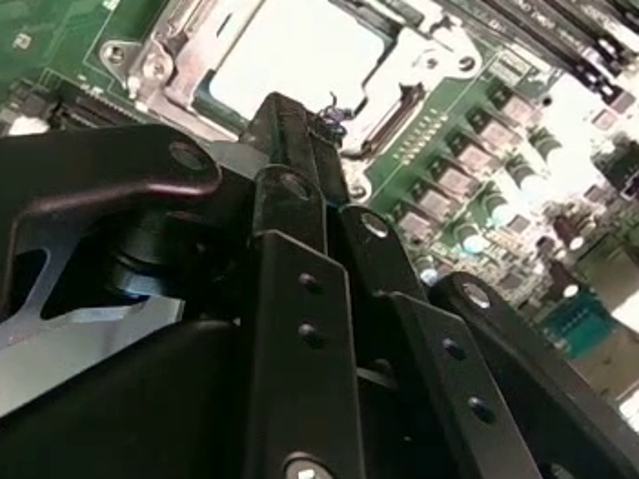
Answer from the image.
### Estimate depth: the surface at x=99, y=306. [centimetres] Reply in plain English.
That's 10.5 cm.

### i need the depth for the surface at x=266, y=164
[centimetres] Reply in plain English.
Approximately 13.4 cm.

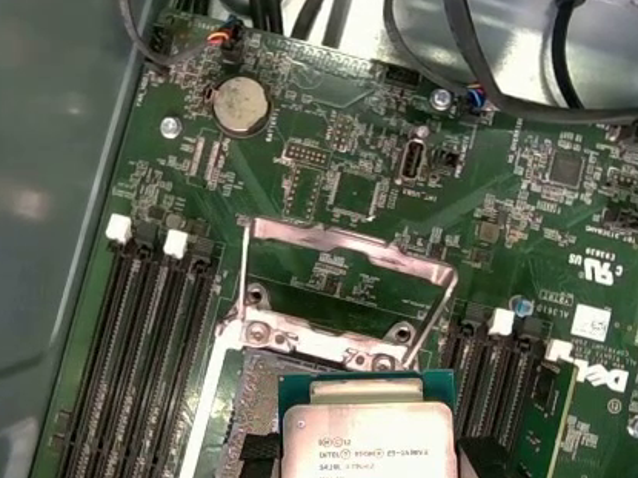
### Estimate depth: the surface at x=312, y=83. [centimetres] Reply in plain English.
That's 22.5 cm.

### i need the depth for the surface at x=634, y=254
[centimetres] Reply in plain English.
Approximately 22.2 cm.

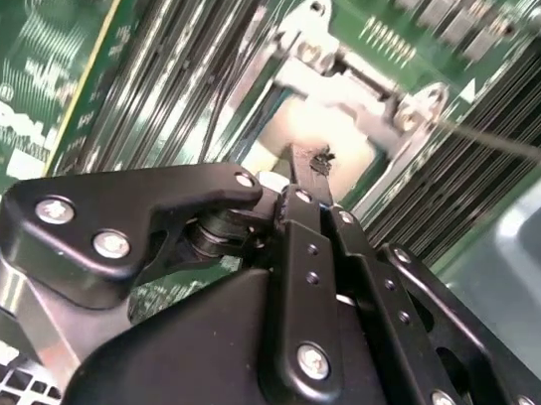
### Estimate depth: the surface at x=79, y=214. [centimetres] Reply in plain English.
That's 7.1 cm.

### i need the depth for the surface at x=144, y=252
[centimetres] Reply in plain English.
Approximately 7.2 cm.

